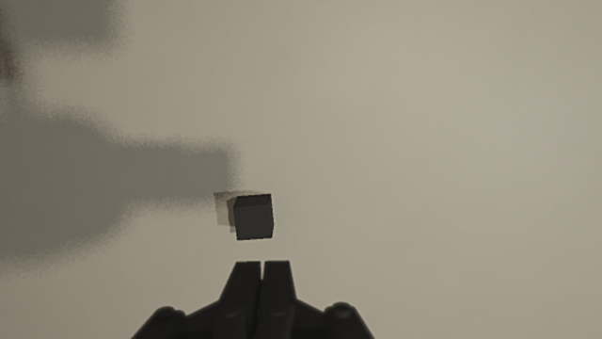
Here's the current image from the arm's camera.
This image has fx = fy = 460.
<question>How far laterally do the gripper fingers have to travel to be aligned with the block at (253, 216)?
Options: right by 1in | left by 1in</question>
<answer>left by 1in</answer>
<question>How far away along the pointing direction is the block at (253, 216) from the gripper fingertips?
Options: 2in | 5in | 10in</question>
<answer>10in</answer>
